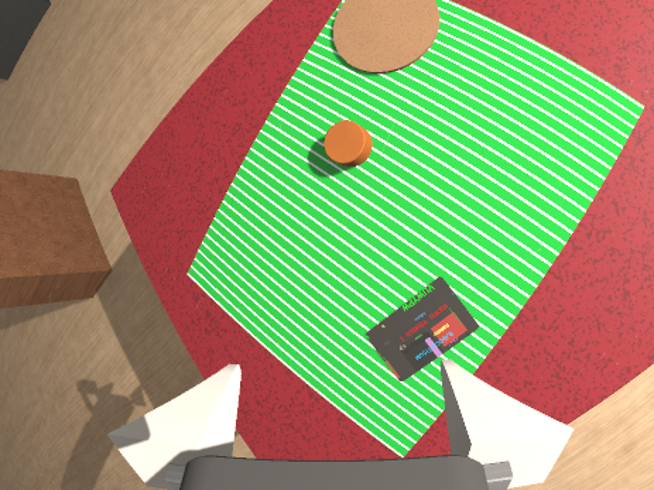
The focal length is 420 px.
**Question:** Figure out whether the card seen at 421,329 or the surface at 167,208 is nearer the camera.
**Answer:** the card seen at 421,329

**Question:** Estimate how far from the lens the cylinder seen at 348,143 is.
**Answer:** 34.8 cm

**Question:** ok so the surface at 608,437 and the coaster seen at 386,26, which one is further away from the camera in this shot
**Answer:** the surface at 608,437

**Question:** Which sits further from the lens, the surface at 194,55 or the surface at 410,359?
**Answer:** the surface at 194,55

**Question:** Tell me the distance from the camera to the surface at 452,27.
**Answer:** 32.7 cm

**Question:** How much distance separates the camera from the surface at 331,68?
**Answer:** 37.7 cm

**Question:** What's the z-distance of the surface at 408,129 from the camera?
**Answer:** 34.6 cm

